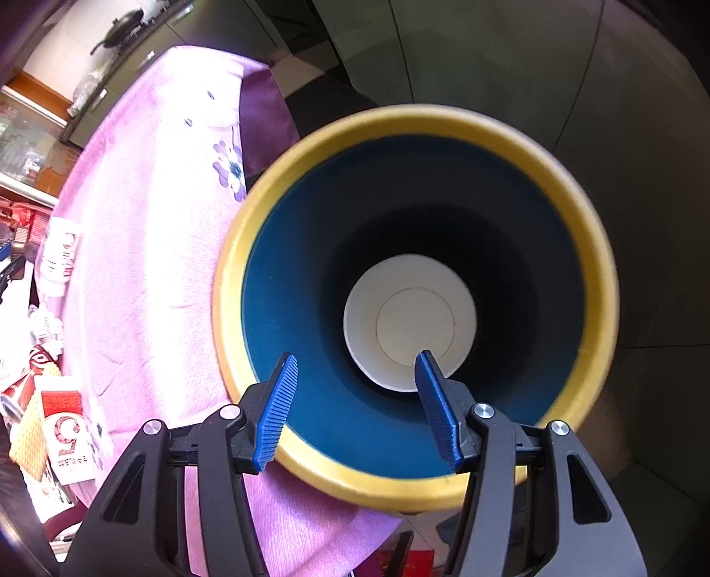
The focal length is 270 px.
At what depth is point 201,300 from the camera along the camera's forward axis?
0.140m

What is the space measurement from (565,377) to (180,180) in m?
0.262

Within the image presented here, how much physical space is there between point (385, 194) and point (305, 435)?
0.167 metres

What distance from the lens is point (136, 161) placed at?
161mm

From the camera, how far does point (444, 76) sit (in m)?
0.416

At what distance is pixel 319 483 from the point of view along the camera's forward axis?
0.377 ft

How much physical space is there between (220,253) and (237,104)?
0.223m

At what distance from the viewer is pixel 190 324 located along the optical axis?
12.6 cm

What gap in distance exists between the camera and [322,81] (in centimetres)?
100.6

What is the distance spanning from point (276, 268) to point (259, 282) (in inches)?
0.64

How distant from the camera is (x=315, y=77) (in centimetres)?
104.9

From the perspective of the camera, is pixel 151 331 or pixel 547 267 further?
pixel 547 267

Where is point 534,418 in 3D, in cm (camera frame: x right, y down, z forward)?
(10.0, 6.9, 11.3)

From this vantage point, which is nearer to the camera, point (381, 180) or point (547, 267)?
point (547, 267)

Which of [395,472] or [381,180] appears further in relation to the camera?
[381,180]

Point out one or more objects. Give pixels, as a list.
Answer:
- yellow-rimmed bin (599,284)

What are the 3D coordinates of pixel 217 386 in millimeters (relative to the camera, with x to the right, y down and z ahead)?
(-72, 51, 129)

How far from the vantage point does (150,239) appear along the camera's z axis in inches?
4.99
